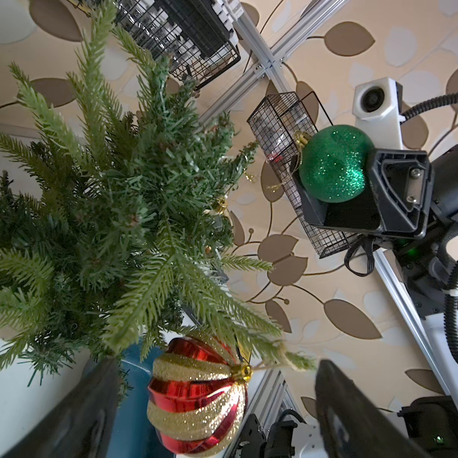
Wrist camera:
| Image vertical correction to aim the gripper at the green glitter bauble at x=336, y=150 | up |
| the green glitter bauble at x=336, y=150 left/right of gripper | right |
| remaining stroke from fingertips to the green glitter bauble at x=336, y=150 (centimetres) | 15 |
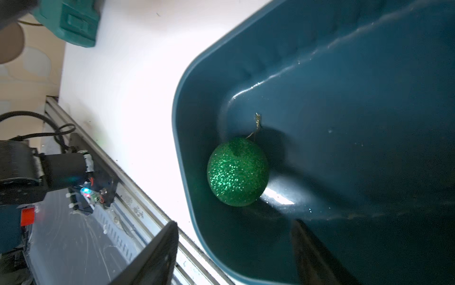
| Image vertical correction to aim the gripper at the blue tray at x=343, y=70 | up |
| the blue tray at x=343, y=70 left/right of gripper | right |
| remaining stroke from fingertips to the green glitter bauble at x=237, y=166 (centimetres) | 5 |
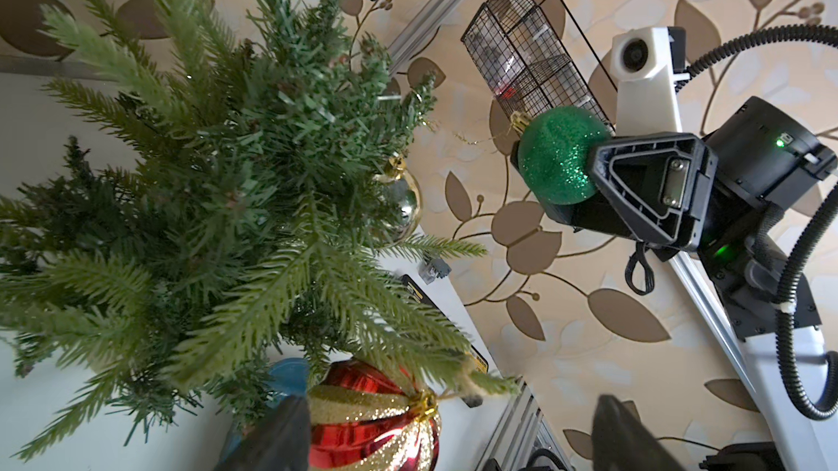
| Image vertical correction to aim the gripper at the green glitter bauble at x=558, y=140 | up |
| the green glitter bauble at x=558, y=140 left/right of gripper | right |
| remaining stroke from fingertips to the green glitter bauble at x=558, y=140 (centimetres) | 16 |
